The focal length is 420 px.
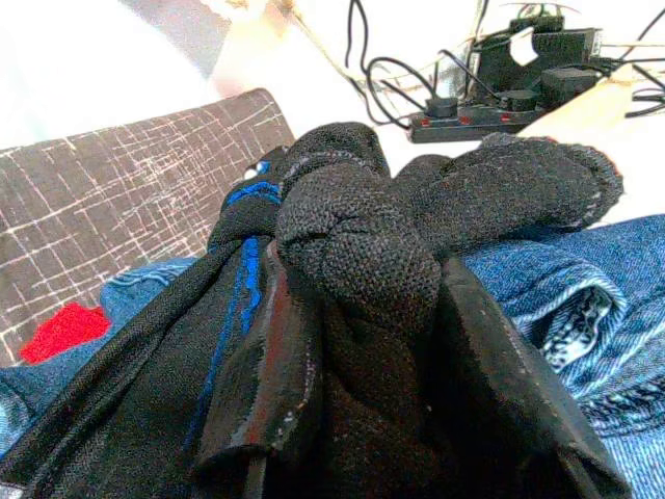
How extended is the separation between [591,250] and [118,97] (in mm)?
419

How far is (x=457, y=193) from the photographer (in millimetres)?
100

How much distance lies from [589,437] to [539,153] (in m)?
0.071

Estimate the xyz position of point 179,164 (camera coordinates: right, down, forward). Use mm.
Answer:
(-143, -74, 392)

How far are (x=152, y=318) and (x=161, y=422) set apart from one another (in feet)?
0.094

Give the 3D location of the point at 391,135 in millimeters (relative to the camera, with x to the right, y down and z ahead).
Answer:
(87, -161, 624)

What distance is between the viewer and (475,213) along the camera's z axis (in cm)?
9.6

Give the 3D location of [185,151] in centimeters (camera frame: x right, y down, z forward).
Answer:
(-13.9, -8.8, 39.9)

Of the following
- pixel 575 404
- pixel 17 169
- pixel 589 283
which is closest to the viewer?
pixel 575 404

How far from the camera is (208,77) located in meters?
0.461

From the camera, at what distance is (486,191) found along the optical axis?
0.098 meters

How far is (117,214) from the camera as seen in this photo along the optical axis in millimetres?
351

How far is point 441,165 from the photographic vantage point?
115mm

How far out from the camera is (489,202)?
9.7 cm

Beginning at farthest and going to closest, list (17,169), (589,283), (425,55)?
(425,55) > (17,169) > (589,283)

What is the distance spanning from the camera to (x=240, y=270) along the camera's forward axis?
0.117 metres

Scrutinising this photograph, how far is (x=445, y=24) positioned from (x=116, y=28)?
0.553 metres

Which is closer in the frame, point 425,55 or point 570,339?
point 570,339

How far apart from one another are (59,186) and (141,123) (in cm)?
9.5

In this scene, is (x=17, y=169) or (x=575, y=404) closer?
(x=575, y=404)

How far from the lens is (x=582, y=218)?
0.101 meters

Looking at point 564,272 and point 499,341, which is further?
point 564,272

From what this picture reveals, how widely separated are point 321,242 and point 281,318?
1.7 cm
